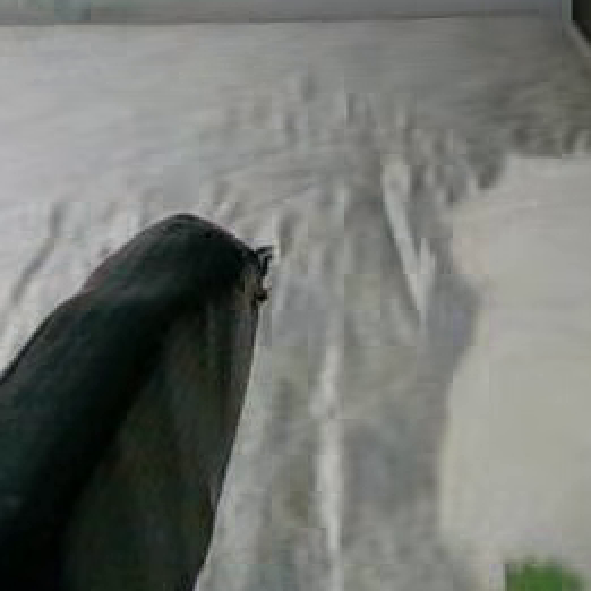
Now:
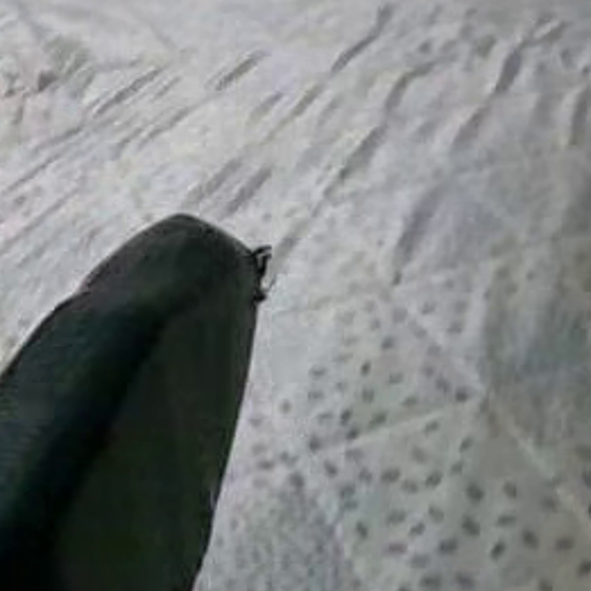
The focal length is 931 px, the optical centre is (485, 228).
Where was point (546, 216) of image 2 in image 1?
[246, 435]
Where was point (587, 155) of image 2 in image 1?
[277, 355]
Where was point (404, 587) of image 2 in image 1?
out of view
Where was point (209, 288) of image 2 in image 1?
on the gripper
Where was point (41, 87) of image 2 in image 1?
out of view
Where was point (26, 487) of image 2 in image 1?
on the gripper
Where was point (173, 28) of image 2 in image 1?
out of view
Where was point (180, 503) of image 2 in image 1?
on the gripper
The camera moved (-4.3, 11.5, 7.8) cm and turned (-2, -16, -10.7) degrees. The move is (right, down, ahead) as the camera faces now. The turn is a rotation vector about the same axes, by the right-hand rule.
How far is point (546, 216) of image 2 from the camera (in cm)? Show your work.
Match in image 1: (246, 435)
Lens distortion: small
Corrected for the turn = (246, 435) rotated by (2, 16, 10.7) degrees = (481, 372)
Shift in y = 372 - 216 = 156 px
Pixels from centre = 372 - 228 = 144 px
Depth = (focal length * move down - pixels from centre * move ahead) / shift = (931 * 11.5 - 144 * 7.8) / 156 = (10706.5 - 1123.2) / 156 = 9583.3 / 156 = 61.4 cm
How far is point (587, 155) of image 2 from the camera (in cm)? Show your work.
Match in image 1: (277, 355)
Lens distortion: small
Corrected for the turn = (277, 355) rotated by (2, 16, 10.7) degrees = (523, 304)
Shift in y = 304 - 155 = 149 px
Pixels from centre = 304 - 228 = 76 px
Depth = (focal length * move down - pixels from centre * move ahead) / shift = (931 * 11.5 - 76 * 7.8) / 149 = (10706.5 - 592.8) / 149 = 10113.7 / 149 = 67.9 cm
